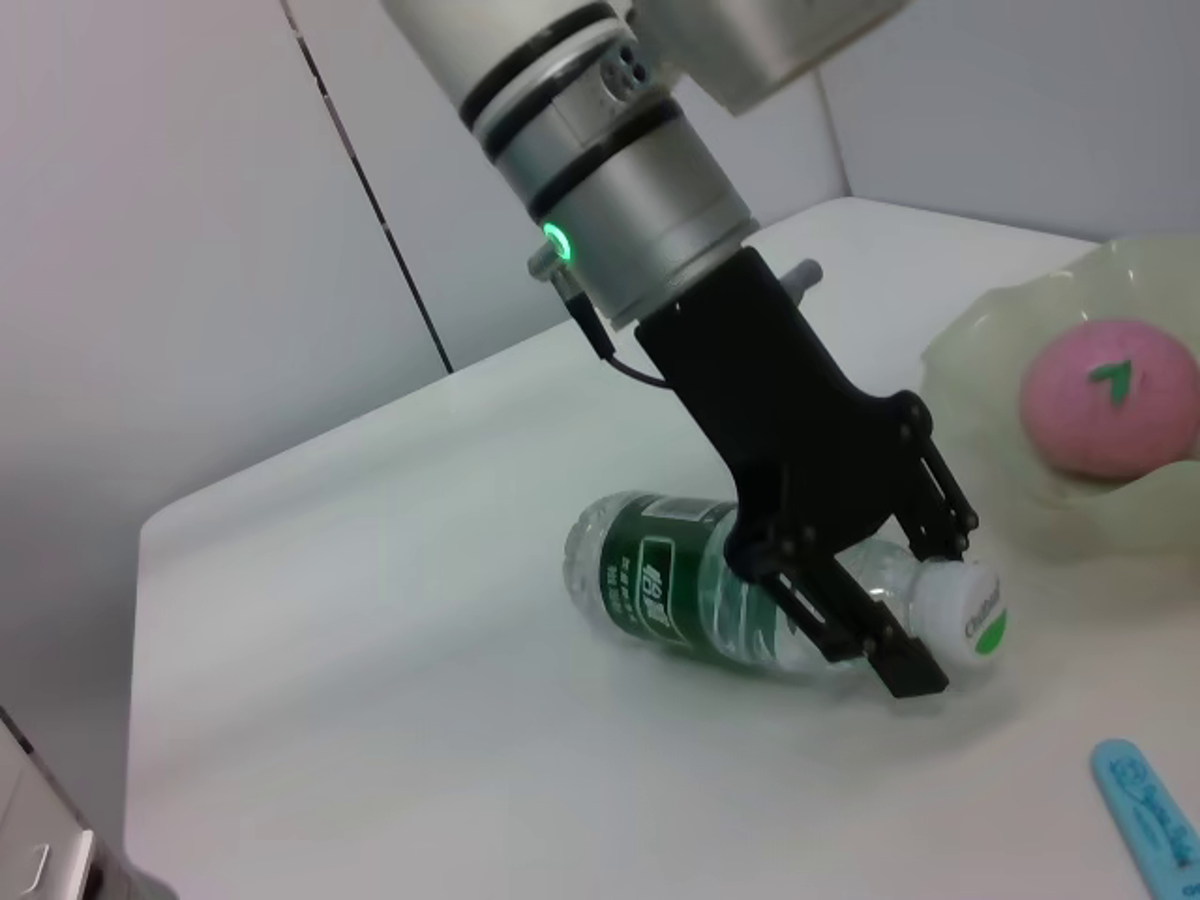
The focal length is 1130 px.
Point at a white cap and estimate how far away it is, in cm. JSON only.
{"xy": [960, 614], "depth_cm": 36.3}
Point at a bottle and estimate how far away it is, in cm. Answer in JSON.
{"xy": [647, 576], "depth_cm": 42.8}
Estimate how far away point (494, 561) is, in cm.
58.0
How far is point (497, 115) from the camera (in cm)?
33.3
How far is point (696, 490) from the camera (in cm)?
57.5
